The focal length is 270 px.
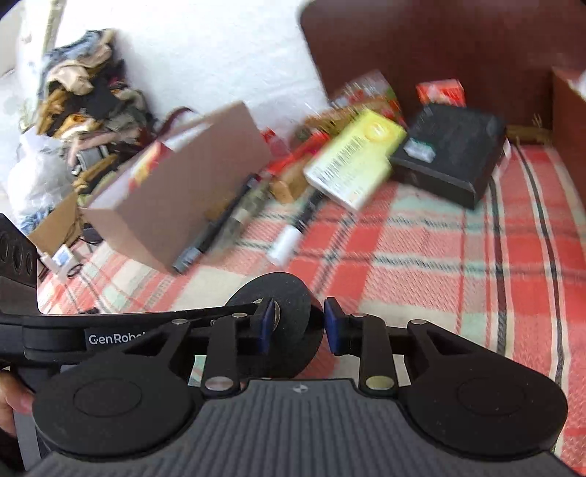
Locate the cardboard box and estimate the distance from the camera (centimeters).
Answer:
[190, 184], 32.9 centimeters

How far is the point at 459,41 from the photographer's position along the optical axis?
0.768 feet

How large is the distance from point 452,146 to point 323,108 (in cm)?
25.4

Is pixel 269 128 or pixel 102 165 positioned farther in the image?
pixel 102 165

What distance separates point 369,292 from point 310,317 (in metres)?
0.095

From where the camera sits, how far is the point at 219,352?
0.070m

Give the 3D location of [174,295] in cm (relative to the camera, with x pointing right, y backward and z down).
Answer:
(-15.0, -29.5, 6.9)

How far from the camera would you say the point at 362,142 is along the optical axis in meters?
0.291

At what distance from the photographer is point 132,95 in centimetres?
53.0

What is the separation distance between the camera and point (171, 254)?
314 millimetres

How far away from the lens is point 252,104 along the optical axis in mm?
480

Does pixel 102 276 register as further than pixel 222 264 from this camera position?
Yes

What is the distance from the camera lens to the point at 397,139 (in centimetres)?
28.2

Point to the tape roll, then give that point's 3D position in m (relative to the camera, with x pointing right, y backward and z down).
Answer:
(289, 294), at (-0.006, -0.147, 0.031)

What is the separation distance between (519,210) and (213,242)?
1.138 ft

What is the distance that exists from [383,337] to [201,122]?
0.512m

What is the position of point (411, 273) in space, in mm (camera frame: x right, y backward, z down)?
(88, -206, 28)

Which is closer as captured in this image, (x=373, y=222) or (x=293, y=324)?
(x=293, y=324)

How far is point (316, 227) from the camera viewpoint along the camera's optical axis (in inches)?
11.59
